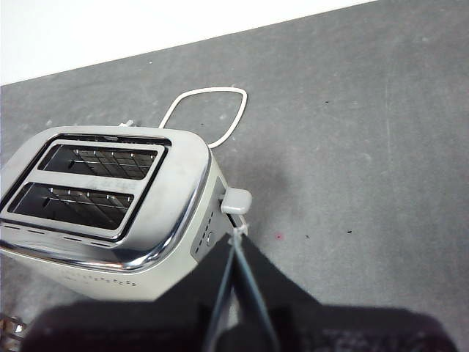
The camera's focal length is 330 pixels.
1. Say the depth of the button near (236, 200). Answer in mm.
324
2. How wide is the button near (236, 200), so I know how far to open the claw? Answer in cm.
2.8
